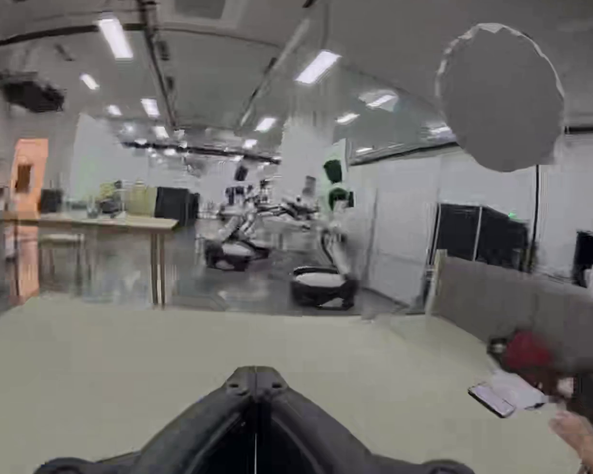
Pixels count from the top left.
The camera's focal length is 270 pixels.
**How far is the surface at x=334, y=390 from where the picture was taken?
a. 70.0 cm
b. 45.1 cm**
a

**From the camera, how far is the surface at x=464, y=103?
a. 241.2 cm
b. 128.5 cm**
b

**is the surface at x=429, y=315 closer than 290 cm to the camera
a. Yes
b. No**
a

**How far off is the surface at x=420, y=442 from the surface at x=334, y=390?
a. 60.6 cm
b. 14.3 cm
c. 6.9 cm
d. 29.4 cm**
d

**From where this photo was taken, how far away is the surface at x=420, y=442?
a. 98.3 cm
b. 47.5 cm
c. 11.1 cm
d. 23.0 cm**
b

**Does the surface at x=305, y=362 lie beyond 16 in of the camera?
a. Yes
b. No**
a

